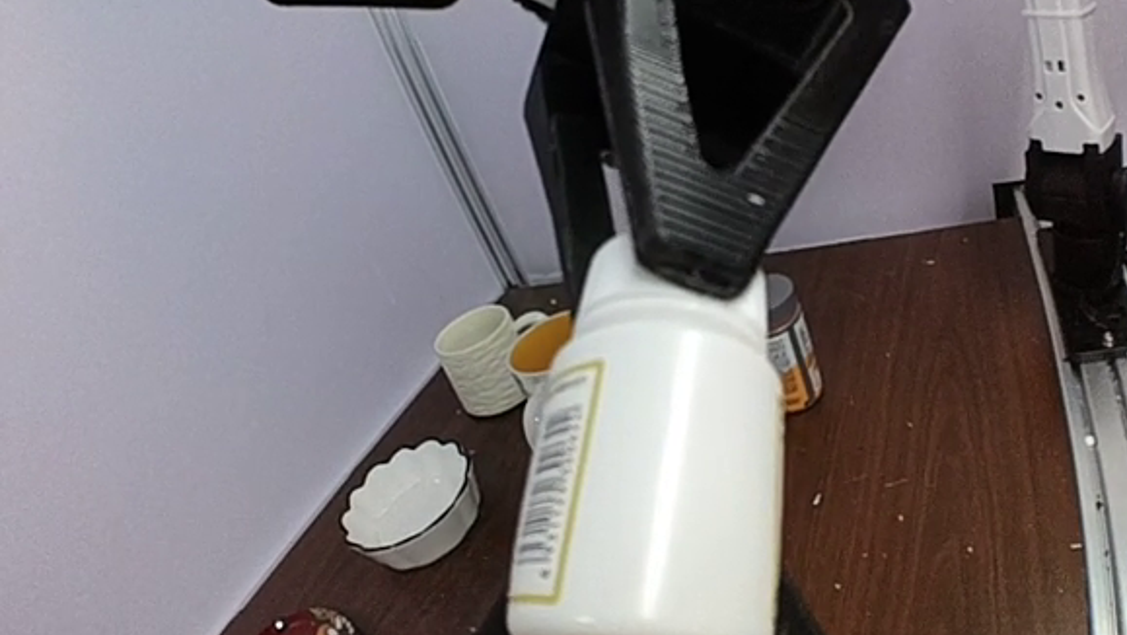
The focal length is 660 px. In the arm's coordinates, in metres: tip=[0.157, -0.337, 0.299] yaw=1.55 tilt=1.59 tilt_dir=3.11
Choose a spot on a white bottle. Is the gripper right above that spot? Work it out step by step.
White bottle: pixel (651, 519)
Spot straight below the gripper: (648, 591)
Error right in the picture ≈ 0.011 m
Error up in the picture ≈ -0.016 m, ignoring height (the point only appears above the landing spot because of the viewpoint)
Picture right, in the arm's axes = (cos(yaw), sin(yaw)) = (cos(1.55), sin(1.55)) = (0.021, 1.000)
Picture up, in the arm's axes = (-sin(yaw), cos(yaw)) = (-1.000, 0.021)
Move = error right · picture right + error up · picture up = 0.011 · (0.021, 1.000) + (-0.016) · (-1.000, 0.021) = (0.016, 0.011) m
Goal = tip + move = (0.157, -0.337) + (0.016, 0.011) = (0.173, -0.326) m
Length of the move = √(0.016² + 0.011²) = 0.019 m
Lined up (within 0.02 m)? 0.019 < 0.02, so yes
